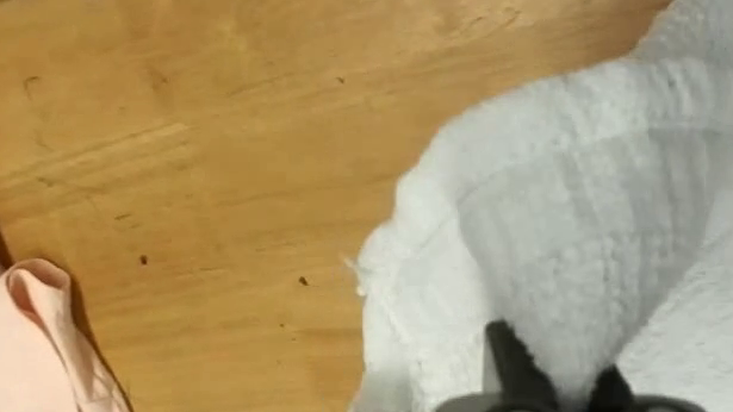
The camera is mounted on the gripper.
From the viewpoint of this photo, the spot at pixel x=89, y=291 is 46.5 centimetres away.
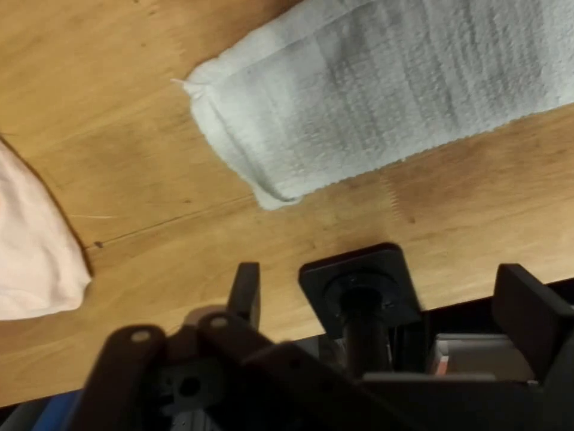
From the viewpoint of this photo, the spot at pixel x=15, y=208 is 26.6 centimetres away.
